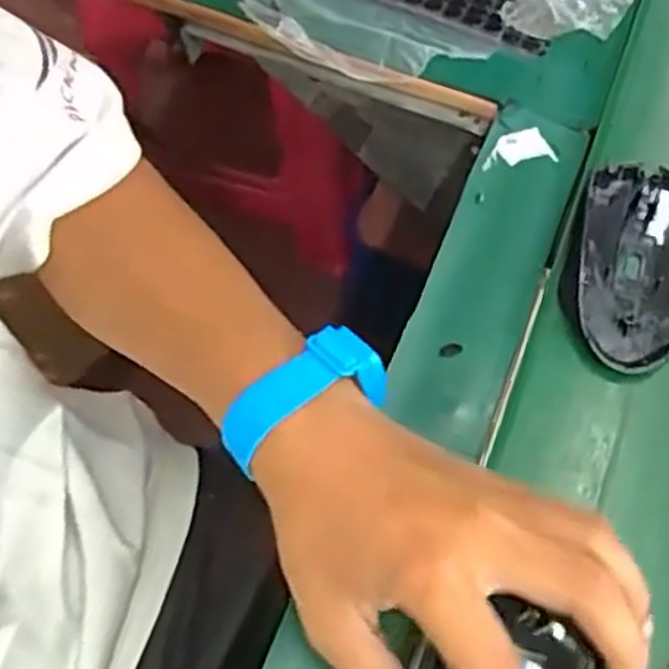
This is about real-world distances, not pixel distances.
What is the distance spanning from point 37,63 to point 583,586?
0.306m

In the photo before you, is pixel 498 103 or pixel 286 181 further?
pixel 286 181

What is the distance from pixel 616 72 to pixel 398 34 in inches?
4.90

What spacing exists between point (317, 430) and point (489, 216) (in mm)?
172

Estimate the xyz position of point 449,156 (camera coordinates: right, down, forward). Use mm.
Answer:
(77, -120, 552)

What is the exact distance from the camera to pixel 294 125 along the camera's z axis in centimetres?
104.2

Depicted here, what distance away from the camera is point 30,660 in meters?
0.437

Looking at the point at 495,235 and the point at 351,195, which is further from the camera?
the point at 351,195

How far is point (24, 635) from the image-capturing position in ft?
1.446

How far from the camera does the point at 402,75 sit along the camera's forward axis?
1.501 ft

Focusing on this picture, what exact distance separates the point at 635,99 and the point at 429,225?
18.91 inches

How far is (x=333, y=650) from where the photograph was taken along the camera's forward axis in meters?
0.308

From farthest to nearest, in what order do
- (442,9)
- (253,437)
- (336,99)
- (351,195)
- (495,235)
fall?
(351,195)
(336,99)
(442,9)
(495,235)
(253,437)

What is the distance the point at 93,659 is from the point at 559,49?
1.324 feet

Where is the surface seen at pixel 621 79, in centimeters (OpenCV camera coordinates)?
(15.8, -14.0, 44.5)

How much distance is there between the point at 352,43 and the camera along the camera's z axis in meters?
0.464

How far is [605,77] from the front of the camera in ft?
1.464

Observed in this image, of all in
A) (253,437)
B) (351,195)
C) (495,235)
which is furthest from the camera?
(351,195)

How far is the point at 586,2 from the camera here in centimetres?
45.6

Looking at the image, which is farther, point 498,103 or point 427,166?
point 427,166

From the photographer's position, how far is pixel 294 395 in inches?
12.87

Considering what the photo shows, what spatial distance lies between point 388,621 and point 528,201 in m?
0.221

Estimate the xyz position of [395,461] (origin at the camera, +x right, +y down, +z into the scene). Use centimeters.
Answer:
(2.3, 4.6, 31.3)
